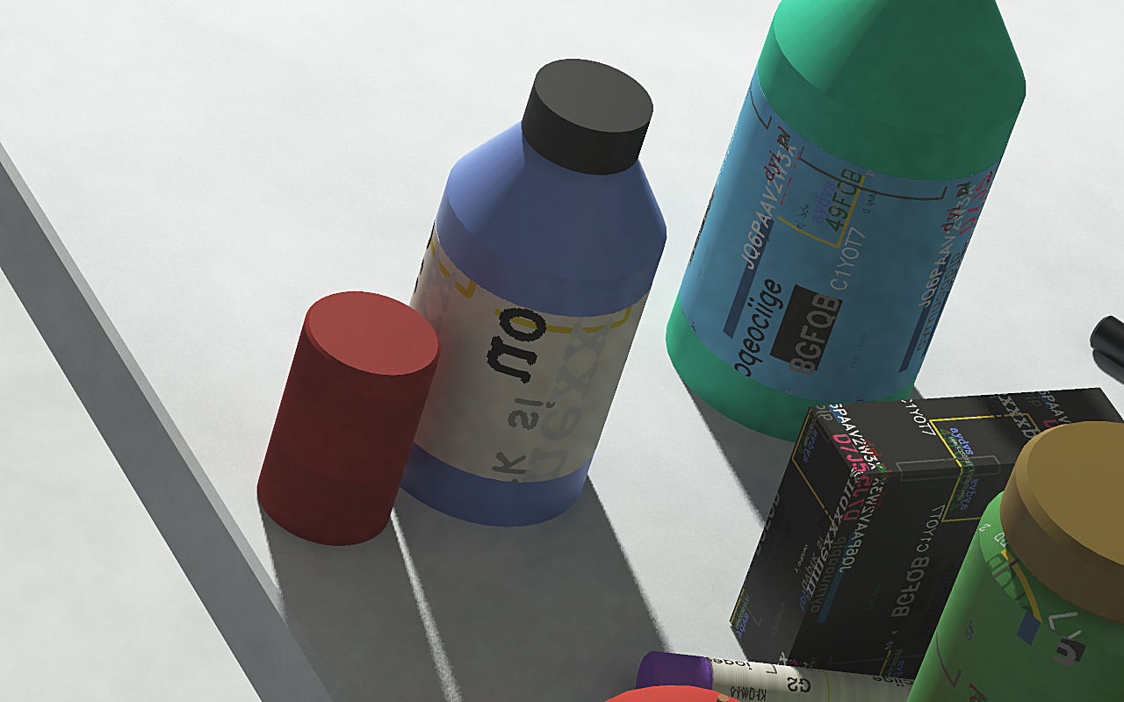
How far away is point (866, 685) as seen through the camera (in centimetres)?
116.1

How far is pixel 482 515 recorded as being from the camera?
1197 mm

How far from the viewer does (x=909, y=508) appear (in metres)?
1.148

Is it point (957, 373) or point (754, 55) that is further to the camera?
point (754, 55)

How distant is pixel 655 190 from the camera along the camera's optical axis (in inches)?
52.65

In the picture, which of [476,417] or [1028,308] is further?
[1028,308]

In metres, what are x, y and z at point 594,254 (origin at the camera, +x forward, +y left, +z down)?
(1.154, -0.008, -0.023)

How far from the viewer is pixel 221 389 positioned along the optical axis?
1.215m

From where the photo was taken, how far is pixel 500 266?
1154mm

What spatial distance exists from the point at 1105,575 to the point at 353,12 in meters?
0.432

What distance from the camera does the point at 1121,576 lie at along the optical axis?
100.1 centimetres

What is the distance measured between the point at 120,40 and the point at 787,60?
21.5 cm

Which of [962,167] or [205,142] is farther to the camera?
[205,142]

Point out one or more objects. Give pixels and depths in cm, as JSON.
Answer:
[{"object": "cylinder", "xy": [348, 418], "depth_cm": 115.1}]

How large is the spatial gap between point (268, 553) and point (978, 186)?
0.689 feet

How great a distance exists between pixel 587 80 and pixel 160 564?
4.451 feet

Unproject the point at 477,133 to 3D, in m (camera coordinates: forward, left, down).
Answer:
(1.337, 0.024, -0.061)

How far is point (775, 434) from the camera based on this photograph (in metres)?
1.259
